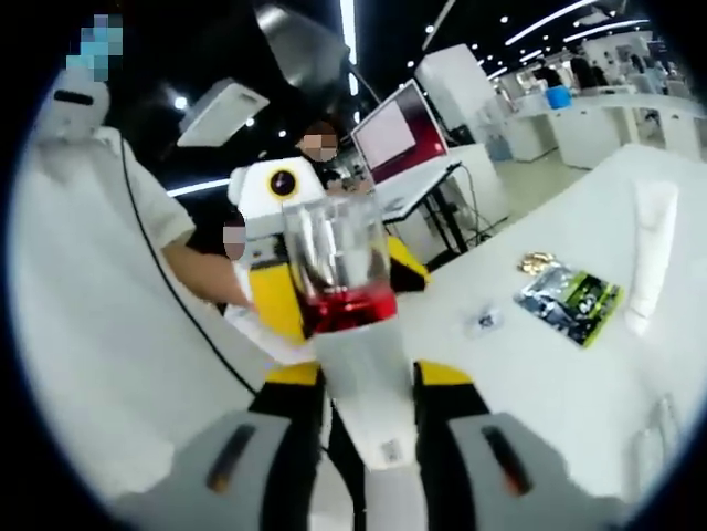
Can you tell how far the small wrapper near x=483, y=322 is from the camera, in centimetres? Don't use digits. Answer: Thirty-two centimetres
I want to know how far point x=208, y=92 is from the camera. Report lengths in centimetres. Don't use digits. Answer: One hundred fifty-one centimetres
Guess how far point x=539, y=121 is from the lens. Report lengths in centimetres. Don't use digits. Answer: Two hundred forty-four centimetres
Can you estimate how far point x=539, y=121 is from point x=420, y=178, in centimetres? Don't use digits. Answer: Three hundred eighty-four centimetres
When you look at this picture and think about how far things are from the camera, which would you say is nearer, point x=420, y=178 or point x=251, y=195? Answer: Point x=251, y=195
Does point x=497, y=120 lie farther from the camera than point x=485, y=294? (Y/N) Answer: Y
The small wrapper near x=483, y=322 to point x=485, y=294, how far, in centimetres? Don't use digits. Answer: Six centimetres
